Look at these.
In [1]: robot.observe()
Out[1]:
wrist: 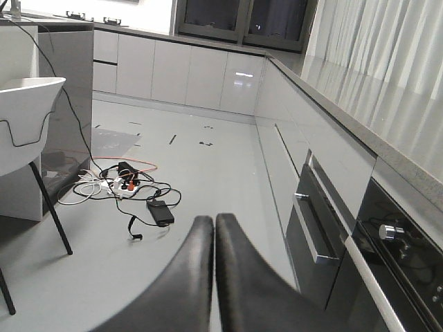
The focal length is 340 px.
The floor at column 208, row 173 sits 2.50 m from the camera.
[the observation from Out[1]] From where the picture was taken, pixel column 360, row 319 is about 0.82 m away.
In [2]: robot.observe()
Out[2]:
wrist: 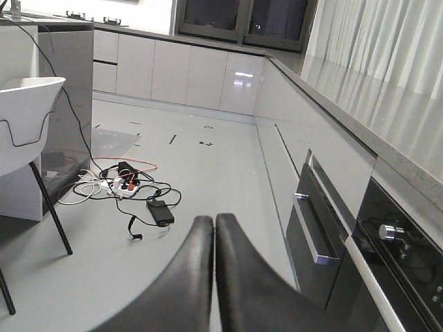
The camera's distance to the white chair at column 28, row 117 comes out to 1.10 m.
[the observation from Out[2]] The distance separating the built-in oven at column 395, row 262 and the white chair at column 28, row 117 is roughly 1.09 m.
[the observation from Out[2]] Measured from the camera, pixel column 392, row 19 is 2.26 m away.
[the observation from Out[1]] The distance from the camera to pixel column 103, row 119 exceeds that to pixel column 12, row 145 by 2.22 m.
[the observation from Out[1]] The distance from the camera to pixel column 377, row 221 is 0.79 m.
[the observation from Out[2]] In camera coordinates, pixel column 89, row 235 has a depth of 1.64 m.
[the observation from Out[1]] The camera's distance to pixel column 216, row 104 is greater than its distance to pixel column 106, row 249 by 2.37 m.
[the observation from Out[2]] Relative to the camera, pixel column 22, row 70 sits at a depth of 1.41 m.
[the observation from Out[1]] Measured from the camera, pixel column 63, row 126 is 1.81 m away.
